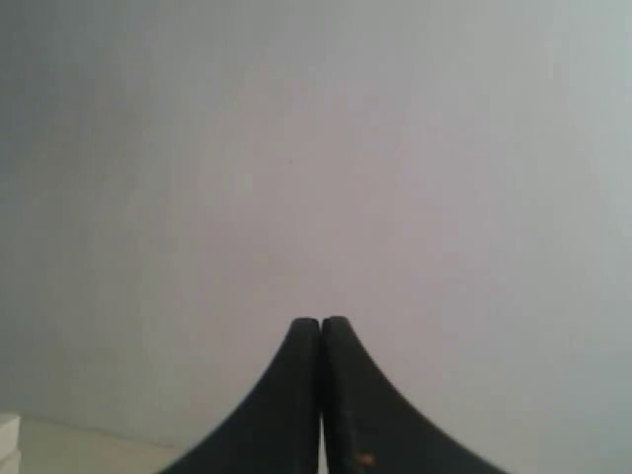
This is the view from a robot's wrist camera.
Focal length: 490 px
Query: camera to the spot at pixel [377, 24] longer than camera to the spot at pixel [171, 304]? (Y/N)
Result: N
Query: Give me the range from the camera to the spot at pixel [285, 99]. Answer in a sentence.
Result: The spot at pixel [285, 99] has a depth from the camera of 29.0 inches.
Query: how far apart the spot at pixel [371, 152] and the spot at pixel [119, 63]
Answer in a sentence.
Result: Going straight from the spot at pixel [371, 152] to the spot at pixel [119, 63] covers 16.4 inches.
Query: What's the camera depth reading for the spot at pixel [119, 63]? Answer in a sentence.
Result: The distance from the camera to the spot at pixel [119, 63] is 30.2 inches.
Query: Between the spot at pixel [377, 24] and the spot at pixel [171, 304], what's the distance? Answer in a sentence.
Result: The straight-line distance between the spot at pixel [377, 24] and the spot at pixel [171, 304] is 21.7 inches.
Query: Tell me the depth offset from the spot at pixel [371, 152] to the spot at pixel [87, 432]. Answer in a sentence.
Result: In this image, the spot at pixel [87, 432] is behind the spot at pixel [371, 152] by roughly 5.3 inches.
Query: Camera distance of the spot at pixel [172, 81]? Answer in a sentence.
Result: The estimated depth of the spot at pixel [172, 81] from the camera is 29.9 inches.
